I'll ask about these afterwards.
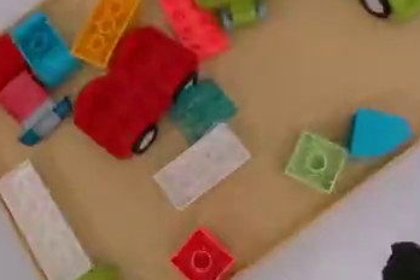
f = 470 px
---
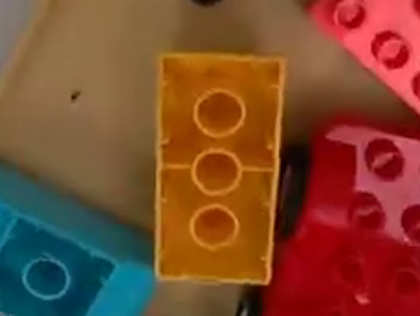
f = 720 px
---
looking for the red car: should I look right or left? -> right
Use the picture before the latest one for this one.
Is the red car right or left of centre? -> left
